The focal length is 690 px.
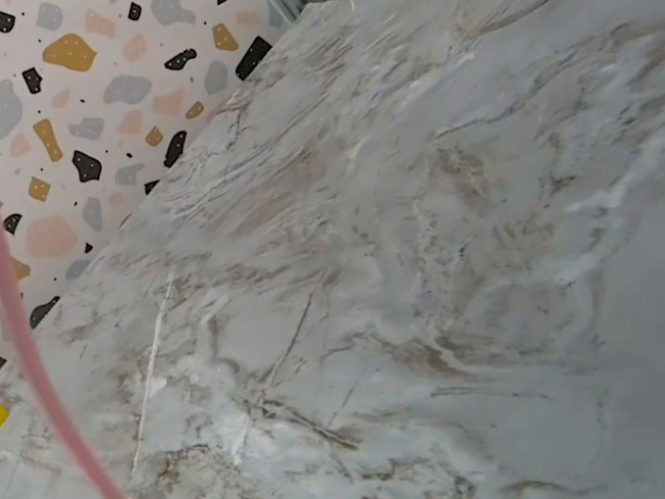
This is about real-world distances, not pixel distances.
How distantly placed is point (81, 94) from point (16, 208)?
0.492ft

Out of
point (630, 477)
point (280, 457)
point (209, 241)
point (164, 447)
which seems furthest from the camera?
point (209, 241)

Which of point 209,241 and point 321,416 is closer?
point 321,416

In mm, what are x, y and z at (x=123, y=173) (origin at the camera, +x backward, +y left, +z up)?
(-816, 249, 86)

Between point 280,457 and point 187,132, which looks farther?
point 187,132

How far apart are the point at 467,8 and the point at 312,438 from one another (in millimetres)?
377

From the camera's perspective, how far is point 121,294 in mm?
649

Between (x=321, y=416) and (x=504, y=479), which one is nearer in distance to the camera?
(x=504, y=479)

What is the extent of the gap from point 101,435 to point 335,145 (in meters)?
0.295

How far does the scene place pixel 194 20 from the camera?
0.831m

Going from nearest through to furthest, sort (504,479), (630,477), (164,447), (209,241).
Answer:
(630,477) < (504,479) < (164,447) < (209,241)

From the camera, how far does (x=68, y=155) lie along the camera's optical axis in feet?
2.528

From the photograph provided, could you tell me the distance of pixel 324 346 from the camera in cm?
46.6

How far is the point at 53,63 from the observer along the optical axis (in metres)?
0.740

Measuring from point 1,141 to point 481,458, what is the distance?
1.945 ft

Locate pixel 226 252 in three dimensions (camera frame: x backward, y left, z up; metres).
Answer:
(-0.598, 0.090, -0.003)

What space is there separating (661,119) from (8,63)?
59.3 cm

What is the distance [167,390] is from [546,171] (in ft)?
0.918

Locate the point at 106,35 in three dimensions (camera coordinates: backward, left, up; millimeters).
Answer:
(-770, 258, 238)

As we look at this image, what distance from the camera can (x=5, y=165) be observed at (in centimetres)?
72.8

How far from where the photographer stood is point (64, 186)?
0.775 metres

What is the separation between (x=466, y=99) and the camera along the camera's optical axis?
0.558 m

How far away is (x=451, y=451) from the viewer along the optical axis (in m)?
0.378
